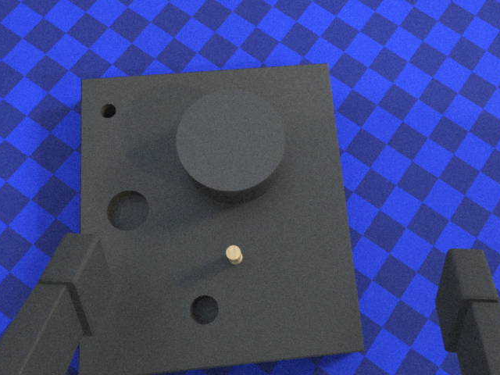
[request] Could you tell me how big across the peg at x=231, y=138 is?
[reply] About 33mm.
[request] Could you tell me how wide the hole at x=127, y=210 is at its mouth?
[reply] About 13mm.
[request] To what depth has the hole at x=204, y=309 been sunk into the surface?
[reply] About 9mm.
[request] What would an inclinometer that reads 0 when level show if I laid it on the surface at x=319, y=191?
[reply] About 0°.
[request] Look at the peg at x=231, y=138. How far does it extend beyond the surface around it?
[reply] About 16mm.
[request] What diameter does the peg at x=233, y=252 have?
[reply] About 4mm.
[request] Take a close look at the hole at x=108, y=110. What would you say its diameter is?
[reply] About 5mm.
